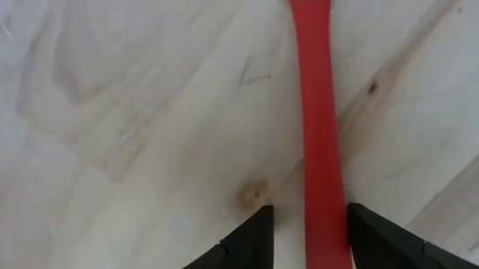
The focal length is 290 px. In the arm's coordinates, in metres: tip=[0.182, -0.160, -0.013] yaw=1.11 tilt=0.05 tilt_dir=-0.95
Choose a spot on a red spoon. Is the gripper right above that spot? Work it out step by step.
Red spoon: pixel (329, 259)
Where the gripper would land: (309, 215)
Error right in the image ~ 0.008 m
Error up in the image ~ -0.013 m
Image right, in the arm's axes = (cos(yaw), sin(yaw)) = (cos(1.11), sin(1.11)) = (0.445, 0.896)
Image up, in the arm's axes = (-sin(yaw), cos(yaw)) = (-0.896, 0.445)
Move = error right * image right + error up * image up = 0.008 * (0.445, 0.896) + (-0.013) * (-0.896, 0.445) = (0.015, 0.001) m
Goal = tip + move = (0.182, -0.160) + (0.015, 0.001) = (0.197, -0.159) m
Distance to move = sqrt(0.015**2 + 0.001**2) = 0.015 m
Lined up (within 0.02 m)? 0.015 < 0.02, so yes
